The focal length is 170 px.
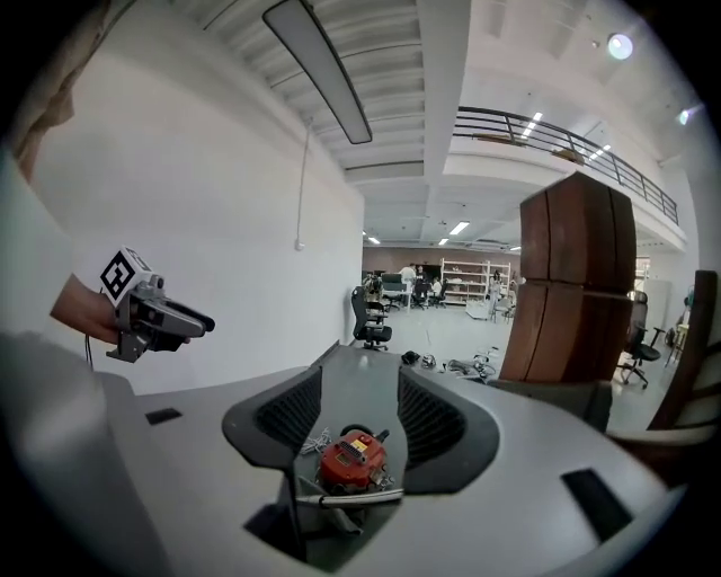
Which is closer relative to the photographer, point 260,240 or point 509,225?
point 260,240

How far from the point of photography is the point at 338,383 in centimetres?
156.2

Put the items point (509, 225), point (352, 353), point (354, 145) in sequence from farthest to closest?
point (509, 225)
point (352, 353)
point (354, 145)

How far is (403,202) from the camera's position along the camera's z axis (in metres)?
3.425

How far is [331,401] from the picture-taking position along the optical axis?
4.250 feet

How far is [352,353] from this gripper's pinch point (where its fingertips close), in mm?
2340

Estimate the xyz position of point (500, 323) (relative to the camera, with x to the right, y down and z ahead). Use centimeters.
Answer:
(403.9, 111.3, 404.9)

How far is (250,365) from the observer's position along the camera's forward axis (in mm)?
1021

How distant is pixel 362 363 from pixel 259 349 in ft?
4.169

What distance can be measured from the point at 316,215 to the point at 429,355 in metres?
2.138

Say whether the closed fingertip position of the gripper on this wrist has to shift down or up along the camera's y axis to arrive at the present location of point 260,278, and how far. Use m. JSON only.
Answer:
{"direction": "up", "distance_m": 0.100}

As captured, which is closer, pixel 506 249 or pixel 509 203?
pixel 509 203

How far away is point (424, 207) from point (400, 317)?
303.2cm

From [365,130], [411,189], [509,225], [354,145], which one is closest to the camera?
[365,130]

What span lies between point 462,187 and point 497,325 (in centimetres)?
384.4

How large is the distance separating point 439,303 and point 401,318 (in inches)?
73.19

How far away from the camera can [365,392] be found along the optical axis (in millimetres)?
1446

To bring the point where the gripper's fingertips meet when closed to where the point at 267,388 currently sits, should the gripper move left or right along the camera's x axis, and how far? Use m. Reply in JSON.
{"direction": "left", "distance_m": 0.032}

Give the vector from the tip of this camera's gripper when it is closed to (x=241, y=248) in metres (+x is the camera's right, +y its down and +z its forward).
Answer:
(-0.753, -0.289, 0.840)

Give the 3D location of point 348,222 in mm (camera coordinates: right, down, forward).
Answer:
(-196, -1015, 2647)

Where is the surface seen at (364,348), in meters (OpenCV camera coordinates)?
(0.055, 0.966, 2.504)

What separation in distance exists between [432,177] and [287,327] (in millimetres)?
2460

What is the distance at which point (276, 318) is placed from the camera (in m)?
1.287

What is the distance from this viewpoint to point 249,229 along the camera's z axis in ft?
3.238

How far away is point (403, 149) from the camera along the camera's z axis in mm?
1746

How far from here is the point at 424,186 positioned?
2.636 metres
